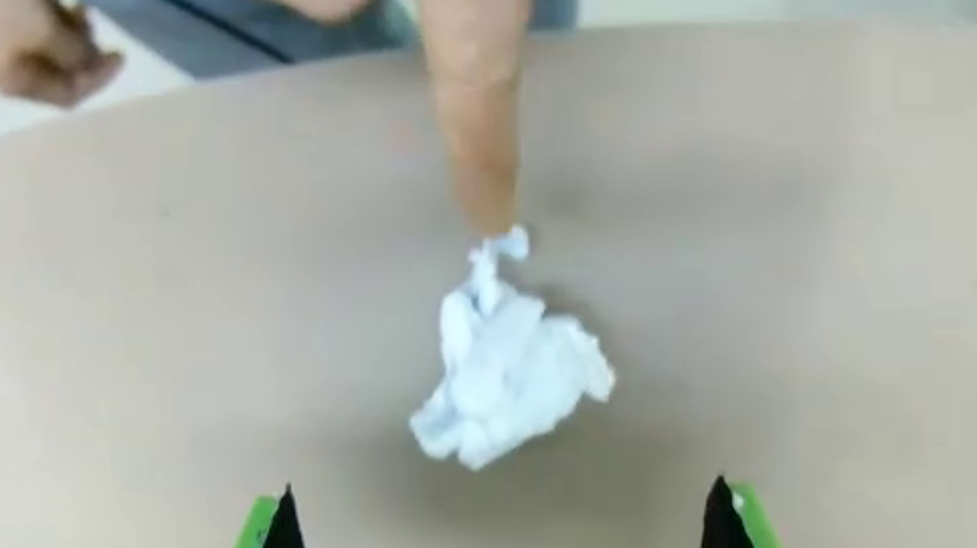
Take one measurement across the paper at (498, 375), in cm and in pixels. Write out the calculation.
True span ≈ 4.9 cm
Edges: (451, 292), (533, 436)
Span in the image = sqrt((533 - 451)^2 + (436 - 292)^2) = 166 px
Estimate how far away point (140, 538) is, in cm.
26.1
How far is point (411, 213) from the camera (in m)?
0.245
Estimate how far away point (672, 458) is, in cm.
22.9
